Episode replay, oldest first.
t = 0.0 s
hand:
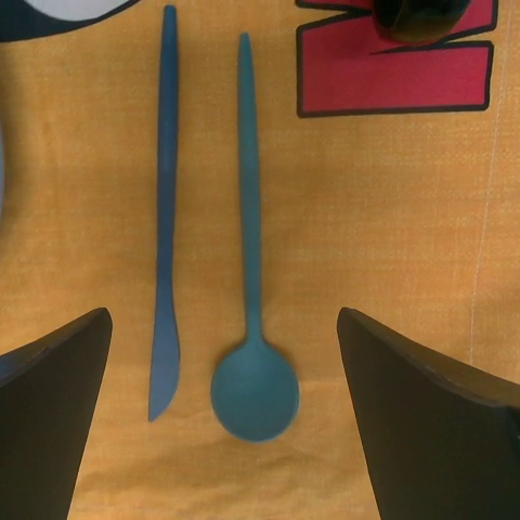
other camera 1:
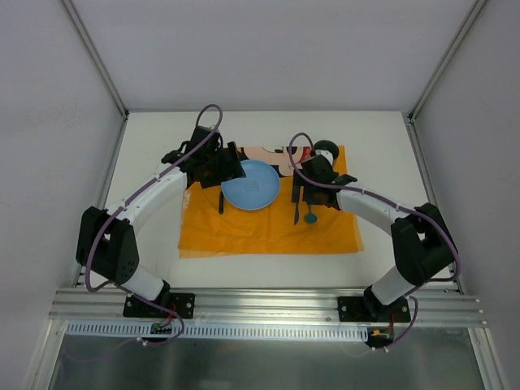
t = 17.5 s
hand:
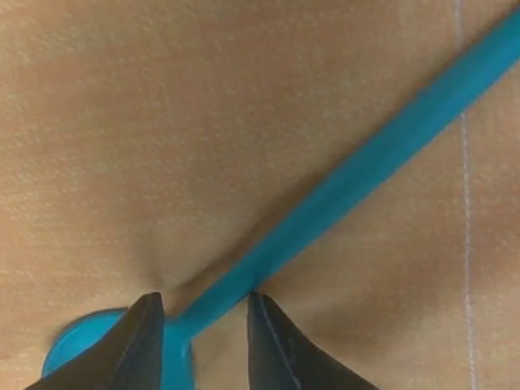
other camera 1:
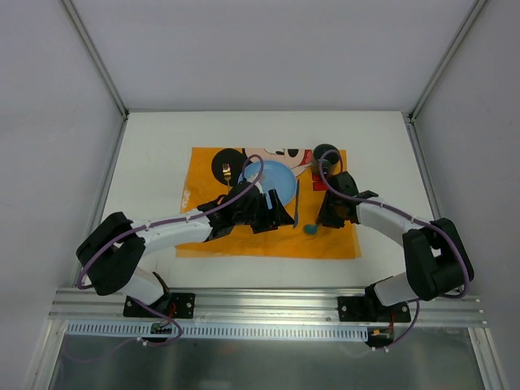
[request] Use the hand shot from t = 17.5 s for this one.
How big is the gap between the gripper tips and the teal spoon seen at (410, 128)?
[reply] It's 6.3 cm.
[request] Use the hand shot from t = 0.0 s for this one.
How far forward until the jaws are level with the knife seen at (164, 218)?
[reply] 5.5 cm from the fingertips.
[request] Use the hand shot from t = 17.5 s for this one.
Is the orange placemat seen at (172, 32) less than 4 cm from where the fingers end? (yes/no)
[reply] No
